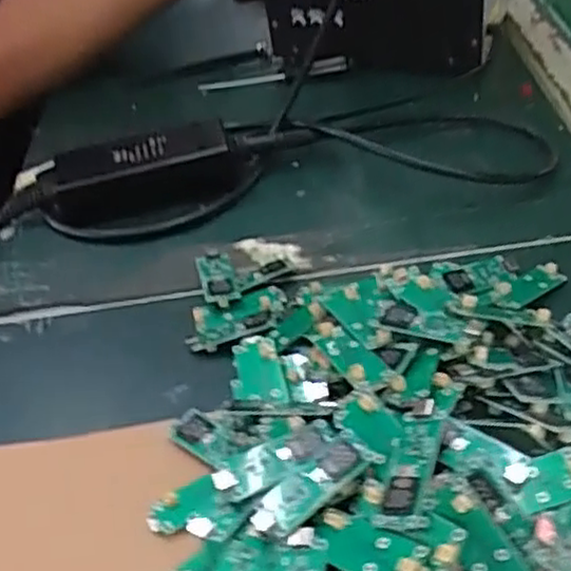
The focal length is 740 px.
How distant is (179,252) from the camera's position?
1.521 ft

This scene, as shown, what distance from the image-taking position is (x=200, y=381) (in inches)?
15.31

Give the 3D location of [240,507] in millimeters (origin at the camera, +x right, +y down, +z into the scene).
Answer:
(-17, 86, 286)

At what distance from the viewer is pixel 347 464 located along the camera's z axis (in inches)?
11.27

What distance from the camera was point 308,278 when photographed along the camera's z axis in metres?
0.43

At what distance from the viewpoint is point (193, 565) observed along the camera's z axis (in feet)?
0.98

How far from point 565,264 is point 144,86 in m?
0.38

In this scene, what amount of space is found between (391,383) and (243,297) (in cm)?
13.1

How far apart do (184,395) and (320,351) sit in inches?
3.16

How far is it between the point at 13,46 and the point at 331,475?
473mm

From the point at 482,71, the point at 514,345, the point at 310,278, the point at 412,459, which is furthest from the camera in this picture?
the point at 482,71

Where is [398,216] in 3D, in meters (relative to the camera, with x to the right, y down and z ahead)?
(0.070, -0.042, 0.455)

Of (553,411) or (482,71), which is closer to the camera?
(553,411)

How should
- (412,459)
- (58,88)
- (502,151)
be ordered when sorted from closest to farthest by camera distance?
(412,459) < (502,151) < (58,88)

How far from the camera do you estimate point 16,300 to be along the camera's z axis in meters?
0.45

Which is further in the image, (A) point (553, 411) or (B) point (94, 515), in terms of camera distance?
(B) point (94, 515)

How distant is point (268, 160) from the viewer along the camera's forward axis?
1.682 feet

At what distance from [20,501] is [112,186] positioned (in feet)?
0.68

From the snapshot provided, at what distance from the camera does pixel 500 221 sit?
0.45 metres

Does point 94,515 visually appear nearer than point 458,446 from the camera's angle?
No

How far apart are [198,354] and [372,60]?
0.32m

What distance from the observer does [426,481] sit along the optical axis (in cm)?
26.2

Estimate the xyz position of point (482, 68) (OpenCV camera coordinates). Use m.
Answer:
(0.156, -0.172, 0.578)
